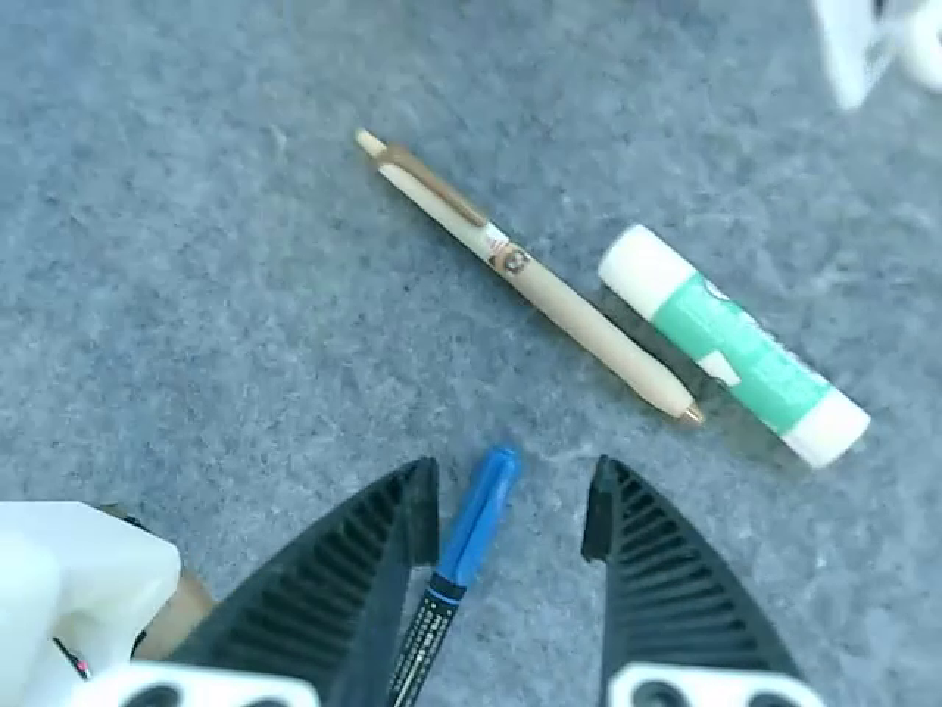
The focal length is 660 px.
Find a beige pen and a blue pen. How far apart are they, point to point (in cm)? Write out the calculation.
Beige pen: at (548, 293), depth: about 19.9 cm
Blue pen: at (486, 500), depth: about 19.1 cm
Difference in the image plane: about 6.3 cm
Depth difference = 19.9 - 19.1 = 0.8 cm
Distance = sqrt(difference in the image plane^2 + depth difference^2) = sqrt(6.3^2 + 0.8^2) = 6.4 cm
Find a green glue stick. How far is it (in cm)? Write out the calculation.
Pixel: (789, 396)
Opposite edges: (615, 243), (848, 447)
Apparent size = sqrt((848 - 615)^2 + (447 - 243)^2) = 310 px
Physical size: about 8.1 cm
Distance from the camera = focal length * physical size / apparent size = 660 * 8.1 / 310 = 17.2 cm
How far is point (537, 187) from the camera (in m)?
0.215
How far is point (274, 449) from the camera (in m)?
0.213
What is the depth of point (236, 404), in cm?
21.8
